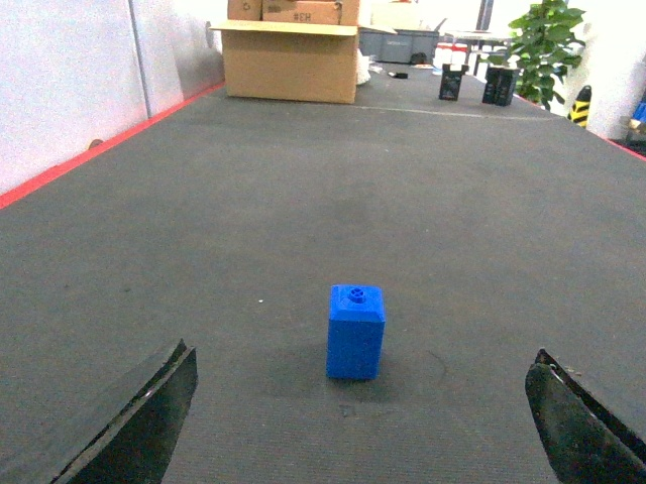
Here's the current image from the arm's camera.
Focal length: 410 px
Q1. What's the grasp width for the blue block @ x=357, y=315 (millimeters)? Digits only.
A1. 44

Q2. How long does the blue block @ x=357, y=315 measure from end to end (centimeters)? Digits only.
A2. 8.1

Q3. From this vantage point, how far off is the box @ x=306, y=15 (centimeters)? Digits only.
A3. 130.6

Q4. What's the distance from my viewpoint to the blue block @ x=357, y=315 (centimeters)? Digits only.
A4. 32.2

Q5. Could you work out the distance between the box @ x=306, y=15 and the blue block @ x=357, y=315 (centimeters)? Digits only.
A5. 128.2

